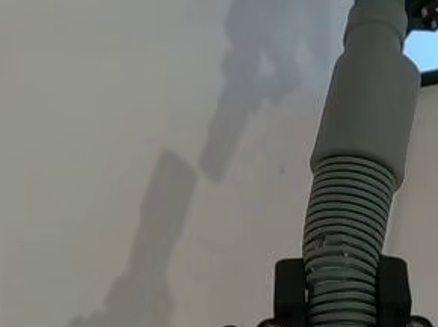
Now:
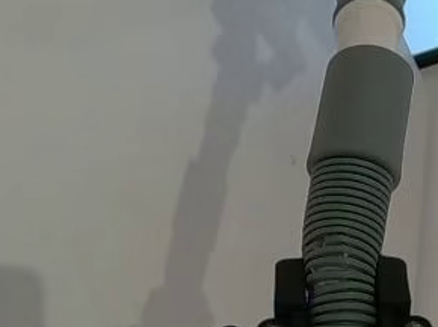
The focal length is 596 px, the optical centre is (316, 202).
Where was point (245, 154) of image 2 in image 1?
[241, 161]
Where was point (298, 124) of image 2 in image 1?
[290, 136]
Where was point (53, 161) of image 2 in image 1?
[82, 156]
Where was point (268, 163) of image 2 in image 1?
[260, 171]
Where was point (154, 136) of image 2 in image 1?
[166, 139]
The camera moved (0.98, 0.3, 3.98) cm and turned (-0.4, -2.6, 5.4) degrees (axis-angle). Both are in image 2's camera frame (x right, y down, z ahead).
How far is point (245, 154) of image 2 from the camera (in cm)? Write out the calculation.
Match in image 1: (241, 161)
Lens distortion: small
Without the rotation = (241, 161) rotated by (0.4, 2.6, -5.4) degrees = (265, 163)
Shift in x = 265 - 245 = 20 px
Pixels from centre = 265 - 316 = -51 px
Depth = (focal length × move right - pixels from centre × move ahead) / shift = (596 × 0.98 - (-51) × 3.98) / 20 = (584.08 - (-202.98)) / 20 = 787.06 / 20 = 39.4 cm
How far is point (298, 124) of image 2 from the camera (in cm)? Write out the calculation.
Match in image 1: (290, 136)
Lens distortion: small
Without the rotation = (290, 136) rotated by (0.4, 2.6, -5.4) degrees = (311, 133)
Shift in x = 311 - 298 = 13 px
Pixels from centre = 311 - 316 = -5 px
Depth = (focal length × move right - pixels from centre × move ahead) / shift = (596 × 0.98 - (-5) × 3.98) / 13 = (584.08 - (-19.9)) / 13 = 603.98 / 13 = 46.5 cm
